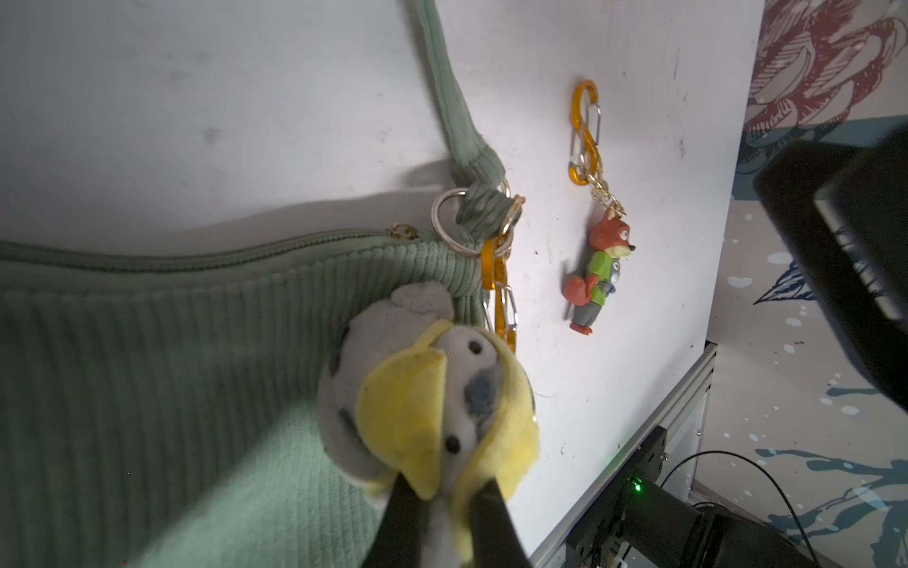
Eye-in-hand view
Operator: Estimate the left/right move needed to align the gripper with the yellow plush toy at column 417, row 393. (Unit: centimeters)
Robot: 0.7 left
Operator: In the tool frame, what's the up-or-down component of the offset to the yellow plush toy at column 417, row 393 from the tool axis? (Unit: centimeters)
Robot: 3.0 up
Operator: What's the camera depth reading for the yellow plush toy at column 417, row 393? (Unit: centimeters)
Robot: 7.6
